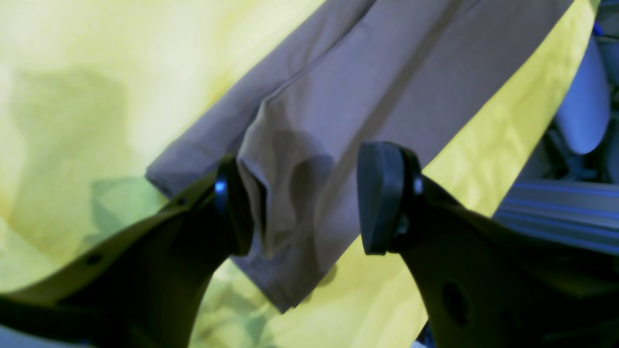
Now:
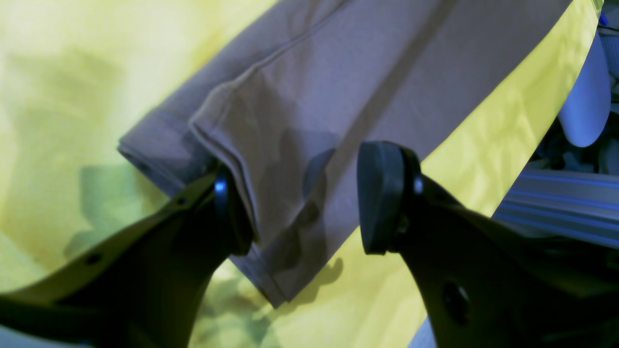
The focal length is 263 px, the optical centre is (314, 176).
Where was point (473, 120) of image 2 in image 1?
[463, 136]
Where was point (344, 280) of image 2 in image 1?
[344, 288]
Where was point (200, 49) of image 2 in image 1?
[212, 86]
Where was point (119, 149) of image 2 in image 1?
[146, 176]
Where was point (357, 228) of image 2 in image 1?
[354, 239]
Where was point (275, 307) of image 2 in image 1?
[280, 313]
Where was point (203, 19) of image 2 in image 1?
[215, 61]
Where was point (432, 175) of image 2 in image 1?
hidden
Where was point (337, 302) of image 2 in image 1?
[337, 309]
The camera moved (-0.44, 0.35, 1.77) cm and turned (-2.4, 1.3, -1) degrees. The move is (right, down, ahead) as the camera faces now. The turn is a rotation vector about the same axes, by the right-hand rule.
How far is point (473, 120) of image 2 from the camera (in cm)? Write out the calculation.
Same point in image 1: (463, 136)
Lens distortion: small
With the camera's turn undone = (463, 136) rotated by (2.4, -1.3, 1) degrees = (457, 128)
Shift in x = 457 − 473 = -16 px
Pixels from centre = 457 − 314 = 143 px
Depth = (focal length × move right − pixels from centre × move ahead) ÷ shift = (263 × (-0.44) − 143 × 1.77) ÷ (-16) = (-115.72 − 253.11) ÷ (-16) = -368.83 ÷ (-16) = 23.1 cm
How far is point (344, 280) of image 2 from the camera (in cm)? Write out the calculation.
Same point in image 1: (344, 288)
Lens distortion: small
With the camera's turn undone = (344, 288) rotated by (2.4, -1.3, 1) degrees = (336, 275)
Shift in x = 336 − 344 = -8 px, too small to triangulate
Depth ≈ 18.2 cm
